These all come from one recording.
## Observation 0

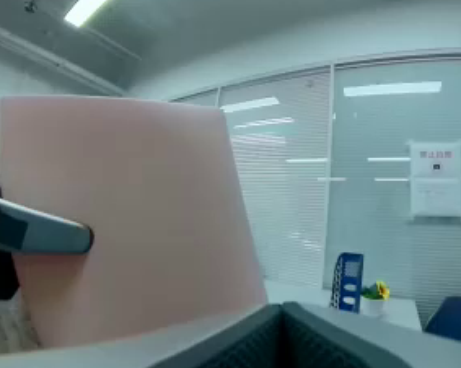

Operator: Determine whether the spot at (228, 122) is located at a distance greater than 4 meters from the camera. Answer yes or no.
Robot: No.
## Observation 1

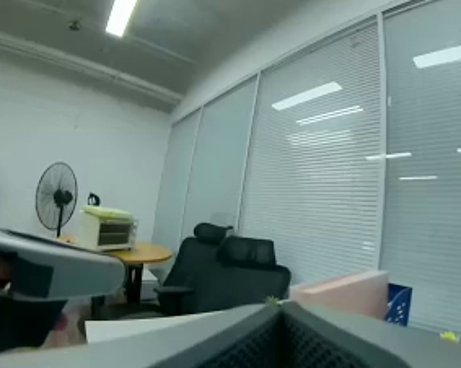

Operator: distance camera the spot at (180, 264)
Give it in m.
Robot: From the lens, the spot at (180, 264) is about 1.77 meters away.
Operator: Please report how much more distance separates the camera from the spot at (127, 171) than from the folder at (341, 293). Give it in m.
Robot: Depth-wise, the spot at (127, 171) exceeds the folder at (341, 293) by 3.18 meters.
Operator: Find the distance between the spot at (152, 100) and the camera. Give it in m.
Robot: Along the camera's viewing axis, the spot at (152, 100) is 3.75 meters out.
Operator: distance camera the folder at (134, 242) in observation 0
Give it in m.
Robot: Along the camera's viewing axis, the folder at (134, 242) in observation 0 is 0.21 meters out.
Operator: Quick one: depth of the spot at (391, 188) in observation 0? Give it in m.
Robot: From where the picture was taken, the spot at (391, 188) in observation 0 is about 1.28 meters away.
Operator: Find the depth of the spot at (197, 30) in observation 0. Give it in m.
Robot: In camera coordinates, the spot at (197, 30) in observation 0 has a depth of 2.78 meters.
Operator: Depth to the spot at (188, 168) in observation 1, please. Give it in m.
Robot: The distance between the lens and the spot at (188, 168) in observation 1 is 2.86 meters.
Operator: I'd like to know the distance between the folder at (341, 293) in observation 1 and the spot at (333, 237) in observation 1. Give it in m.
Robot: The 3D distance between the folder at (341, 293) in observation 1 and the spot at (333, 237) in observation 1 comes to 0.91 meters.
